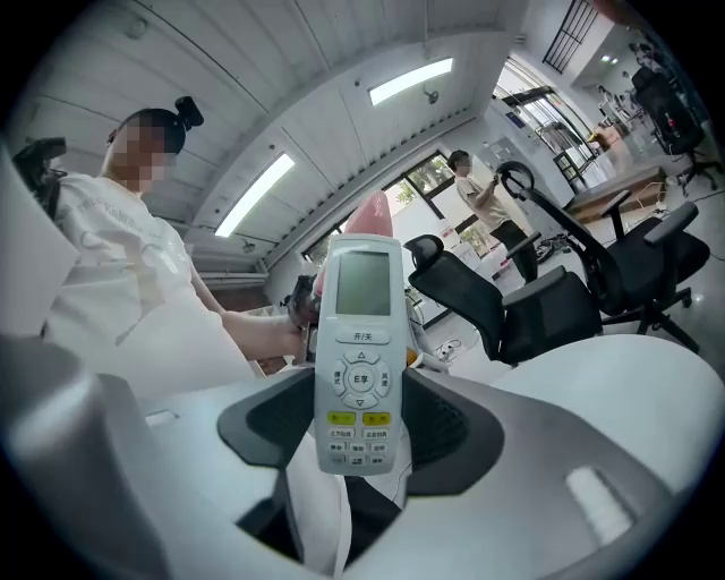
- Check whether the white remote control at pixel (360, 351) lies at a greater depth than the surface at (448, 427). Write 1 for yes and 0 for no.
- 1
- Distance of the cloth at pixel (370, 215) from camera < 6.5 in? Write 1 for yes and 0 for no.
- 1
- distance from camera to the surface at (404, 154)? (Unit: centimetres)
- That's 269.7 cm.
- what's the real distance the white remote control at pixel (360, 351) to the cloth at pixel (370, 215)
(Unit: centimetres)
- Best guess: 10.1 cm.
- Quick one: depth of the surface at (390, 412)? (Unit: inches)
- The surface at (390, 412) sits about 3.3 in away.
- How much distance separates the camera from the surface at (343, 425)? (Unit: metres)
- 0.081 m from the camera.
